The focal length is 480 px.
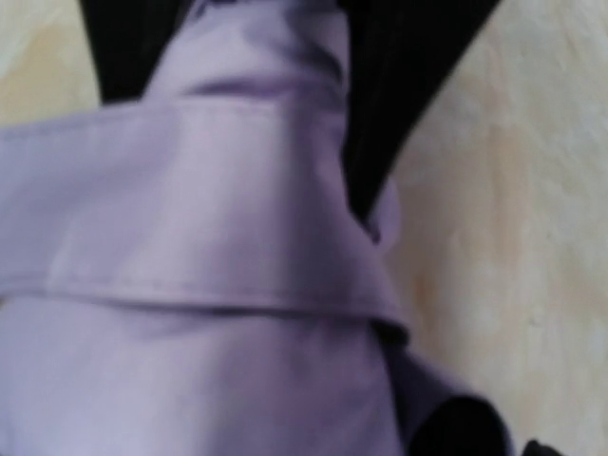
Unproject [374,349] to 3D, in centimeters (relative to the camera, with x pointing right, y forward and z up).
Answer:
(1.1, 7.0, -1.8)

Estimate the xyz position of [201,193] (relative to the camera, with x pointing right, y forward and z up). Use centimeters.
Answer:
(-1.3, 6.2, 0.5)

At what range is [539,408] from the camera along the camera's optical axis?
148mm

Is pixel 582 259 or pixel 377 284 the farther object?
pixel 582 259

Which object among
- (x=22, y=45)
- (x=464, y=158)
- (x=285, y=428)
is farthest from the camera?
(x=464, y=158)

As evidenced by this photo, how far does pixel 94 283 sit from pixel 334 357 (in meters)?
0.033

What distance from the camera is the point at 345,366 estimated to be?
0.064m

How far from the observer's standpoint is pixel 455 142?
17.0 cm

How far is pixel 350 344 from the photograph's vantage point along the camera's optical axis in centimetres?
6.6

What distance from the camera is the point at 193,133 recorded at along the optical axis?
66mm

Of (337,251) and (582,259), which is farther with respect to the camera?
(582,259)

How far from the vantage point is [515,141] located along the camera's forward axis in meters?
0.184

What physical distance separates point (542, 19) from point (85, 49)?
0.224 m

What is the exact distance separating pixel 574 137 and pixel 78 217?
0.705ft

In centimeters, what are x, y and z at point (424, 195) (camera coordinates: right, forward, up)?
(4.1, 15.6, 1.1)

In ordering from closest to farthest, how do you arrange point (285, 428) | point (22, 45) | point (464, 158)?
point (285, 428) < point (22, 45) < point (464, 158)

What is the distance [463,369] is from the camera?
0.463ft

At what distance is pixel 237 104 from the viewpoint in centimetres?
6.8

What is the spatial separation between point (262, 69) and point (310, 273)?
3.0 centimetres

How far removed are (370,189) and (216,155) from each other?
1.05 inches

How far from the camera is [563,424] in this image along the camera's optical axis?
5.91 inches

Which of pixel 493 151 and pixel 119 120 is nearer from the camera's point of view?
pixel 119 120
